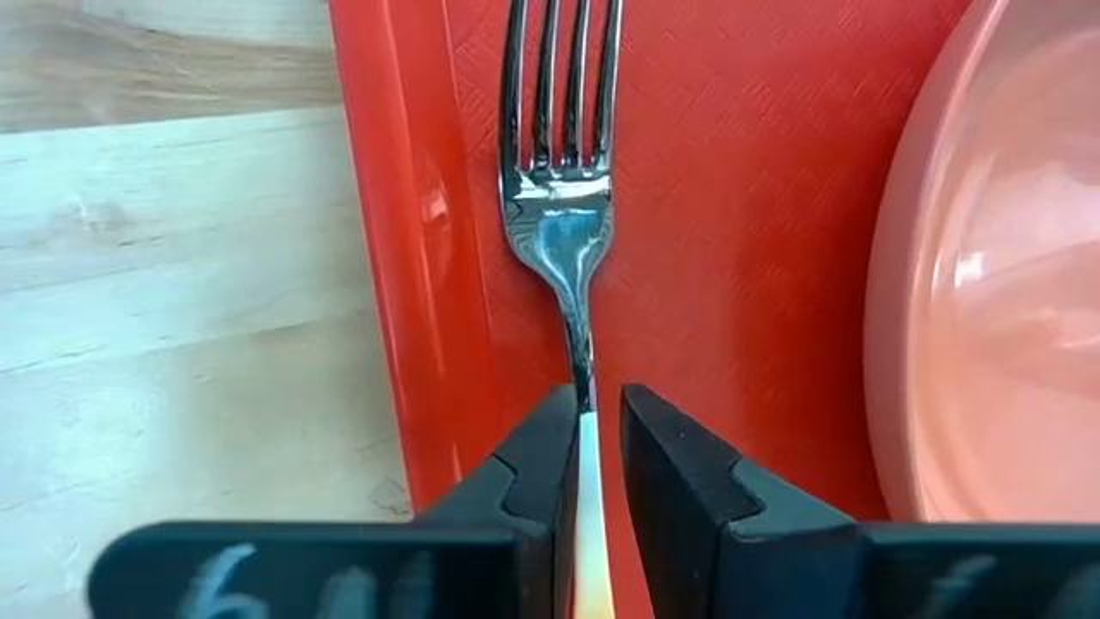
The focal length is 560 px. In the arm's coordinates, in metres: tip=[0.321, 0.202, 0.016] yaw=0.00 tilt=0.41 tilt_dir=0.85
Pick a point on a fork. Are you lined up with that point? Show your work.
Fork: at (562, 172)
Spot straight below the gripper: (565, 389)
Error right in the picture ≈ -0.003 m
Error up in the picture ≈ 0.050 m
Picture right, in the arm's axes = (cos(yaw), sin(yaw)) = (cos(0.00), sin(0.00)) = (1.000, 0.000)
Picture up, in the arm's axes = (-sin(yaw), cos(yaw)) = (0.000, 1.000)
Move = error right * picture right + error up * picture up = -0.003 * (1.000, 0.000) + 0.050 * (0.000, 1.000) = (-0.003, 0.050) m
Target = tip + move = (0.321, 0.202) + (-0.003, 0.050) = (0.318, 0.252) m
Distance to move = sqrt((-0.003)^2 + 0.050^2) = 0.050 m
Lined up (within 0.02 m)? 0.050 >= 0.02, so no
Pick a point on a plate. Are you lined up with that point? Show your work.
Plate: at (1008, 274)
Spot straight below the gripper: (565, 389)
Error right in the picture ≈ 0.134 m
Error up in the picture ≈ 0.027 m
Picture right, in the arm's axes = (cos(yaw), sin(yaw)) = (cos(0.00), sin(0.00)) = (1.000, 0.000)
Picture up, in the arm's axes = (-sin(yaw), cos(yaw)) = (0.000, 1.000)
Move = error right * picture right + error up * picture up = 0.134 * (1.000, 0.000) + 0.027 * (0.000, 1.000) = (0.134, 0.027) m
Target = tip + move = (0.321, 0.202) + (0.134, 0.027) = (0.455, 0.229) m
Distance to move = sqrt(0.134^2 + 0.027^2) = 0.137 m
Lined up (within 0.02 m)? 0.137 >= 0.02, so no
